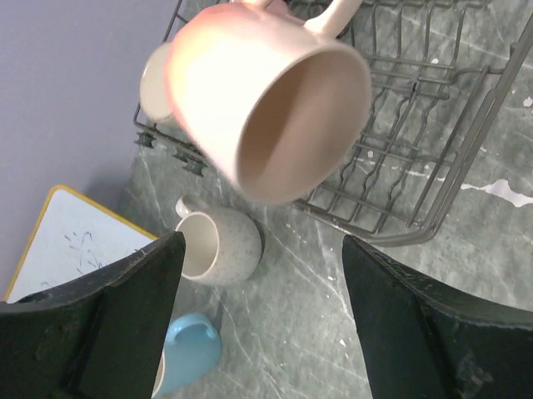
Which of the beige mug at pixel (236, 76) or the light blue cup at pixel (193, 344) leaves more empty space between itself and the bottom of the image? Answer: The beige mug.
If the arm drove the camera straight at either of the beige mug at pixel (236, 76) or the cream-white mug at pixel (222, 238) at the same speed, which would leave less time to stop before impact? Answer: The beige mug.
